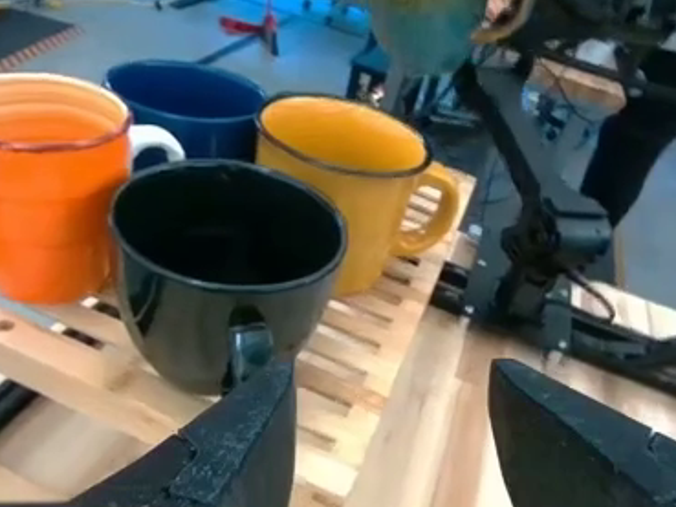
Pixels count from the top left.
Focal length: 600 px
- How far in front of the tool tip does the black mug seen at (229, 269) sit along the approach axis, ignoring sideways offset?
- Around 0.209 metres to go.
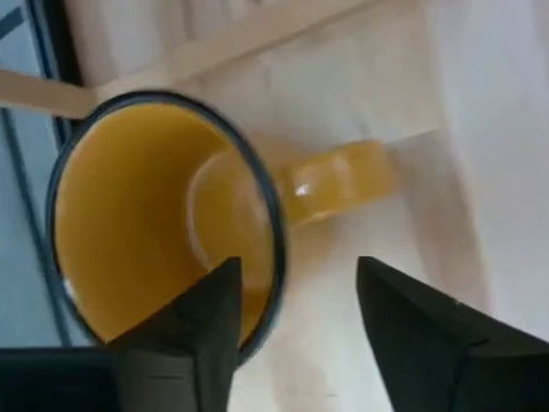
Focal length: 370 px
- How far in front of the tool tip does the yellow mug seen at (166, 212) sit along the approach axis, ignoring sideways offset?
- Around 0.099 metres to go.
